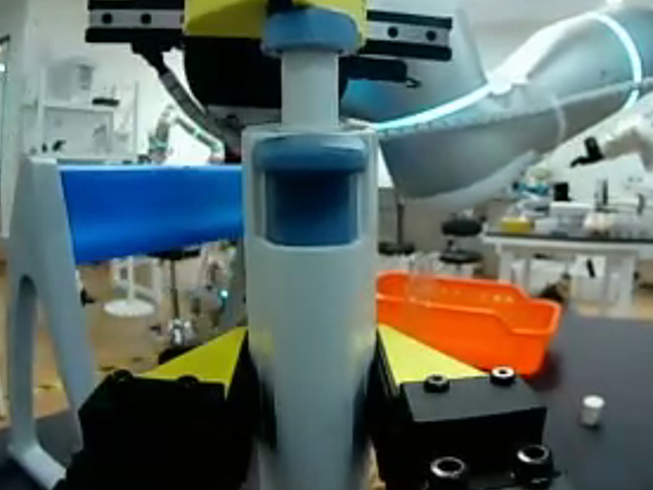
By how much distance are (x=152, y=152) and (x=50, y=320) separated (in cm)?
308.7

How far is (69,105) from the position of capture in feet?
13.650

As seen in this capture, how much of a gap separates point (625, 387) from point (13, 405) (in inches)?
26.28

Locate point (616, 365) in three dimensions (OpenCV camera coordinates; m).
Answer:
(0.404, 0.189, 0.615)

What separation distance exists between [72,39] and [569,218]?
4.715 m

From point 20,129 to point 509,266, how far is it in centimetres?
438.9

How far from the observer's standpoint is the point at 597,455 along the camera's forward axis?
417 mm

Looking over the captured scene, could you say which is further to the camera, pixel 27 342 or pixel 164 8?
pixel 27 342

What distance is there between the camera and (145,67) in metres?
5.150

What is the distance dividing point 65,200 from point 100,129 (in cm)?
509.9

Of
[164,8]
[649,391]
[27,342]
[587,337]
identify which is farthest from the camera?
[587,337]

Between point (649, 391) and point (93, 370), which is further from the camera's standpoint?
point (649, 391)

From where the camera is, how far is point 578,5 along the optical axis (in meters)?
3.926

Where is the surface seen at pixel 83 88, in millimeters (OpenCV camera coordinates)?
(-2379, -1444, 4329)

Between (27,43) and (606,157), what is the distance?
15.723 ft

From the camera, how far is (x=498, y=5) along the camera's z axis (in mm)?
4169

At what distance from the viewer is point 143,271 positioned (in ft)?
12.814

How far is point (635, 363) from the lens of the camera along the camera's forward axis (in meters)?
0.615

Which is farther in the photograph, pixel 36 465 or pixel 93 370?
pixel 36 465

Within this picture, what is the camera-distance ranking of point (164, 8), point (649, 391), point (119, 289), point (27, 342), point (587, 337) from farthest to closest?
point (119, 289) > point (587, 337) > point (649, 391) > point (27, 342) > point (164, 8)

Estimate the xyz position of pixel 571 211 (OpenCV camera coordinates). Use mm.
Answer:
(1071, -105, 2022)

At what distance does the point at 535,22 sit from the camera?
4545 millimetres

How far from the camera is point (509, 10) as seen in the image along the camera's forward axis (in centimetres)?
427.9
